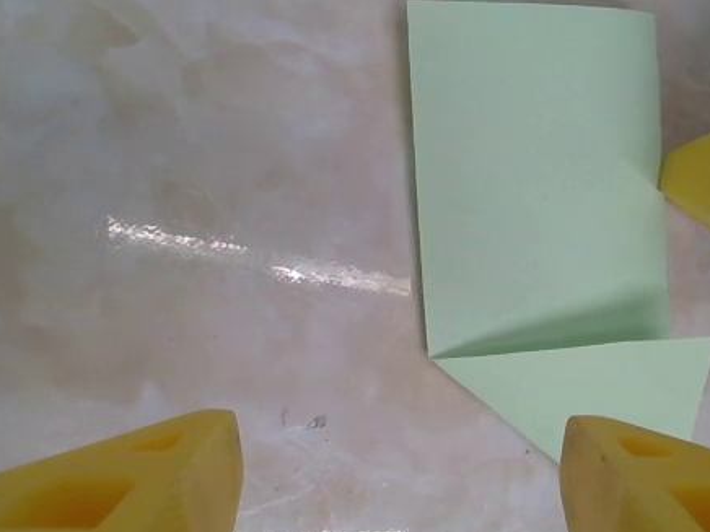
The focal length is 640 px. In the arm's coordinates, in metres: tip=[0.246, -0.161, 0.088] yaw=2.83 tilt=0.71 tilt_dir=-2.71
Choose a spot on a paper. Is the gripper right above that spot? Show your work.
Paper: at (541, 212)
Spot straight below the gripper: (236, 348)
Offset right in the image: about 0.098 m
Offset up in the image: about 0.034 m
Image right, in the arm's axes = (cos(yaw), sin(yaw)) = (cos(2.83), sin(2.83)) = (-0.952, 0.307)
Image up, in the arm's axes = (-sin(yaw), cos(yaw)) = (-0.307, -0.952)
Move = offset right * image right + offset up * image up = 0.098 * (-0.952, 0.307) + 0.034 * (-0.307, -0.952) = (-0.104, -0.002) m
Goal = tip + move = (0.246, -0.161) + (-0.104, -0.002) = (0.142, -0.163) m
Distance to move = sqrt((-0.104)^2 + (-0.002)^2) = 0.104 m
Lined up (within 0.02 m)? 0.104 >= 0.02, so no
